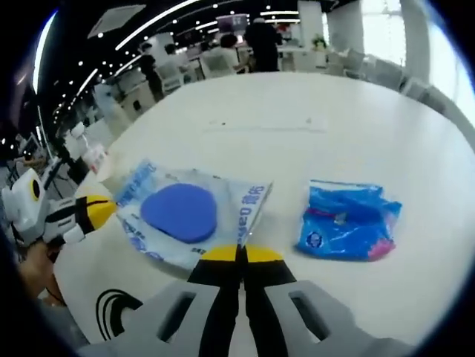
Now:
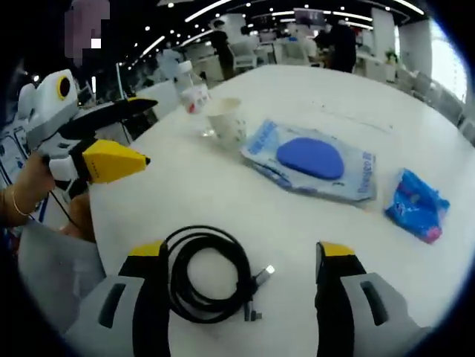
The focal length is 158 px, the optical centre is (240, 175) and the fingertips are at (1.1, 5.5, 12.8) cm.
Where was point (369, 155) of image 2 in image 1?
[260, 191]
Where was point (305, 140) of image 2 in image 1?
[178, 187]
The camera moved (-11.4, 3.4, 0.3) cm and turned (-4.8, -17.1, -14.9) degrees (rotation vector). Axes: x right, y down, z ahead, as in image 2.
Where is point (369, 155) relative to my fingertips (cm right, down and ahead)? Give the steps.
In image 1: (260, 191)
Lens distortion: too large to triangulate
Depth by eye ≈ 18.4 cm
Right of the camera ≈ 20.3 cm
Down from the camera ≈ -3.1 cm
Offset = (right, down, depth) - fingertips = (20.3, -3.1, 18.4) - (1.1, 5.5, 12.8) = (19.2, -8.6, 5.6) cm
Is that point where the fingertips would close? no
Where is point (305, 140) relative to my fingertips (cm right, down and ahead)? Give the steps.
In image 1: (178, 187)
Lens distortion: too large to triangulate
Depth by eye ≈ 24.5 cm
Right of the camera ≈ 10.9 cm
Down from the camera ≈ -6.0 cm
Offset = (right, down, depth) - fingertips = (10.9, -6.0, 24.5) - (1.1, 5.5, 12.8) = (9.8, -11.5, 11.7) cm
Is that point where the fingertips would close? no
